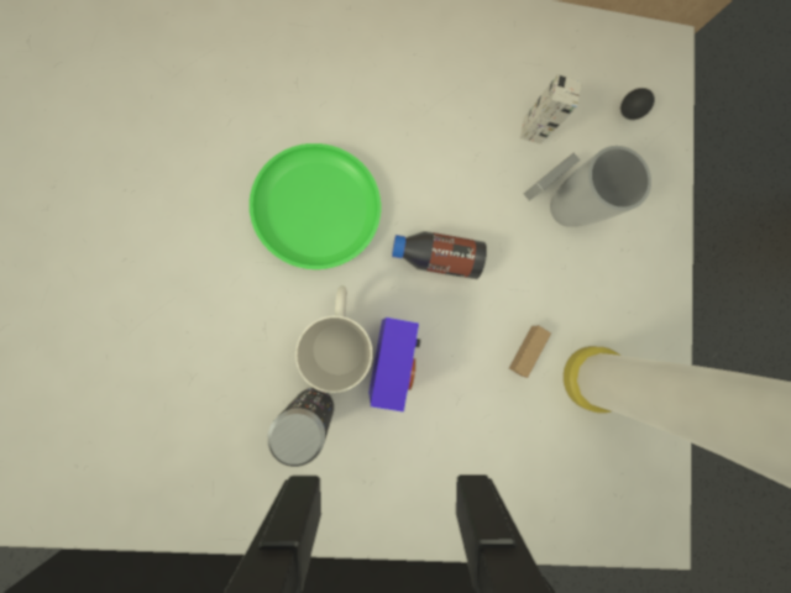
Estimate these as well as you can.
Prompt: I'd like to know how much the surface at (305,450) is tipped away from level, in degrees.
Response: 1°

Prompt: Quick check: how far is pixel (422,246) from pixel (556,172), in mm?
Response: 216 mm

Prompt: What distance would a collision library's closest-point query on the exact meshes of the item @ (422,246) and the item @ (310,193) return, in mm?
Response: 25 mm

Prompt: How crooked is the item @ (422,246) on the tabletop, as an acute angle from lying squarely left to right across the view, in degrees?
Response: 9°

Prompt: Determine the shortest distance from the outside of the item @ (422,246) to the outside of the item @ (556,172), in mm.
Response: 106 mm

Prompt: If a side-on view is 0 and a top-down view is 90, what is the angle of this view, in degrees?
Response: 82°

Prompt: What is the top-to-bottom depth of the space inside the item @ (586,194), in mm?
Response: 100 mm

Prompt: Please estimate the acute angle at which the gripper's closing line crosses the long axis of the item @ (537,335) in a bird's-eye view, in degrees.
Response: 59°

